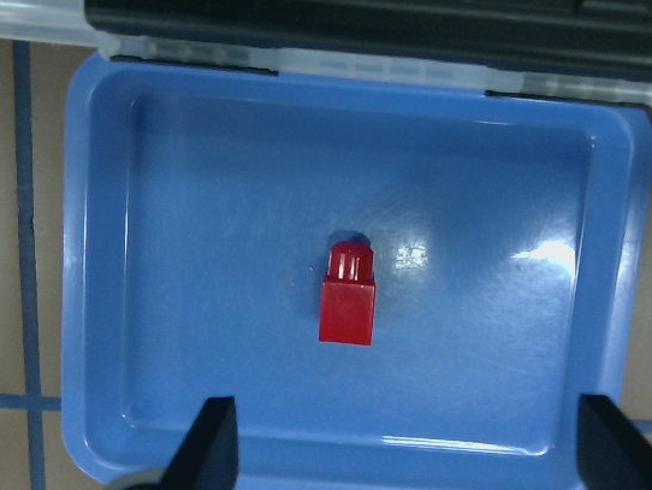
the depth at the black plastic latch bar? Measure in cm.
~16.6 centimetres.
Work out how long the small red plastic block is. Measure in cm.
~6.2 centimetres.
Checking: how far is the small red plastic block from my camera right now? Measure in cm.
~31.8 centimetres.
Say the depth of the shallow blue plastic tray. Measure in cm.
~36.1 centimetres.
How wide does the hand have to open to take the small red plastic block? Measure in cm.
~3.1 centimetres.
